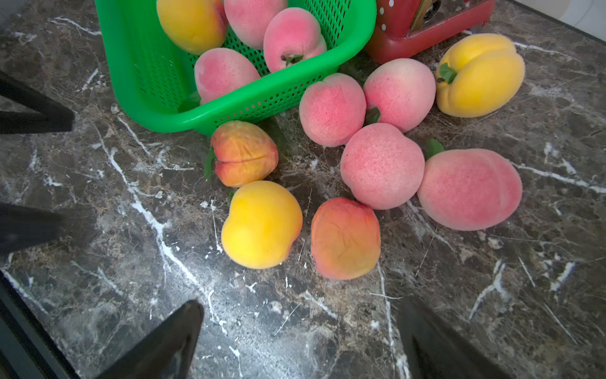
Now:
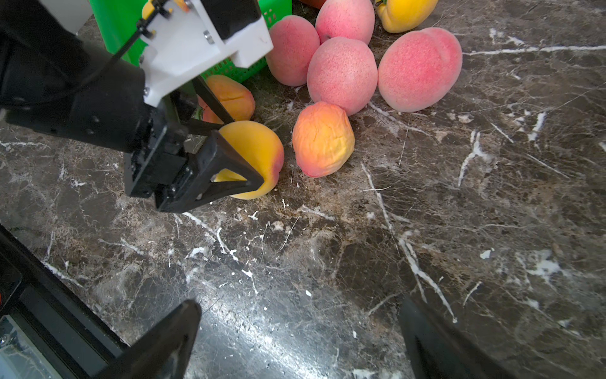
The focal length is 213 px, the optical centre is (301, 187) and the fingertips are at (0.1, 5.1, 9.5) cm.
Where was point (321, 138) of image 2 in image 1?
[348, 258]
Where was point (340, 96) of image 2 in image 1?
[377, 200]
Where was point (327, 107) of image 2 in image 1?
[362, 222]
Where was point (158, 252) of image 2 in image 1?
[140, 298]
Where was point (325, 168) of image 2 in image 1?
[343, 277]
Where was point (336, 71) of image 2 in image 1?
[381, 177]
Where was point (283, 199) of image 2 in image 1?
[286, 277]
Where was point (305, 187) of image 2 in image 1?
[313, 270]
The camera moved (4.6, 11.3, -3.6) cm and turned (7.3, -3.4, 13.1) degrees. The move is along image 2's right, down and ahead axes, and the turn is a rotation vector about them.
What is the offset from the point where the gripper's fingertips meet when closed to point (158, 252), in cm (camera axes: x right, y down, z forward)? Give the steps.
In image 1: (140, 298)
Lens distortion: small
With the camera's turn undone = (140, 298) rotated by (-7.3, 3.4, -13.1) degrees = (179, 365)
Parallax in y = 365 - 252 = 113 px
Pixels from centre = 365 - 187 = 178 px
Depth = (focal length · move down - pixels from centre · move ahead) / parallax = (213 · 11.3 - 178 · (-3.6)) / 113 = (2406.9 - (-640.8)) / 113 = 3047.7 / 113 = 27.0 cm
Right of the camera ≈ -18.2 cm
Down from the camera ≈ 7.7 cm
From the fingertips = (right, down, depth) - fingertips = (-18.2, 7.7, 27.0) - (0.1, 5.1, 9.5) = (-18.3, 2.6, 17.5) cm
If I closed now, would that point be between the fingertips? no
